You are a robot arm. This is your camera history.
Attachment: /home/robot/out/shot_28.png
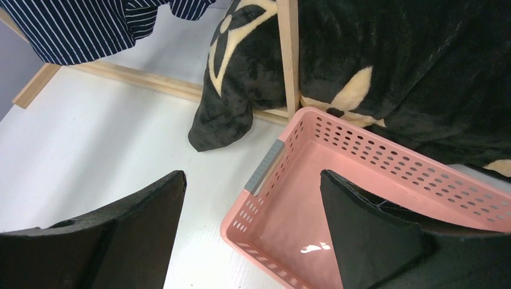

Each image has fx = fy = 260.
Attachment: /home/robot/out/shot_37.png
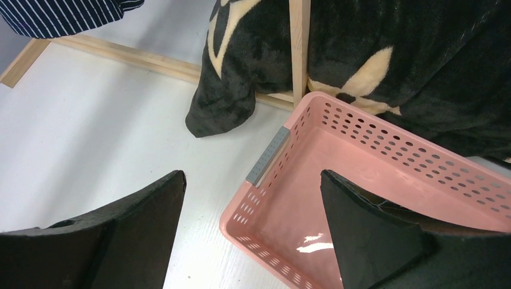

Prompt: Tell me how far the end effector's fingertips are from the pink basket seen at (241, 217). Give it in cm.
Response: 18.2 cm

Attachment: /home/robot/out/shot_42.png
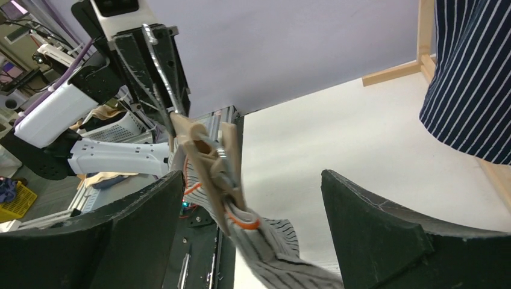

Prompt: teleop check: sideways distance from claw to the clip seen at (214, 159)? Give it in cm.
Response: left 1.6 cm

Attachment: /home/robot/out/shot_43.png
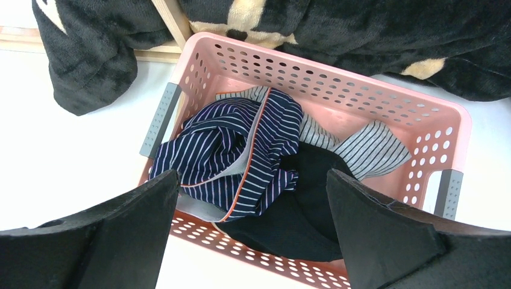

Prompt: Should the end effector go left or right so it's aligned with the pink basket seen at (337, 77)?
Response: right

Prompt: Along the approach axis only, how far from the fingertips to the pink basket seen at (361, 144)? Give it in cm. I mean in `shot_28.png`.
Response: 14.3 cm

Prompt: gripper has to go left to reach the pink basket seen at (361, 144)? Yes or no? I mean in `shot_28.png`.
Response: no

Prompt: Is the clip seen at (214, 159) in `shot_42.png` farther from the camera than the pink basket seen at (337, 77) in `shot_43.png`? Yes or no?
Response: no

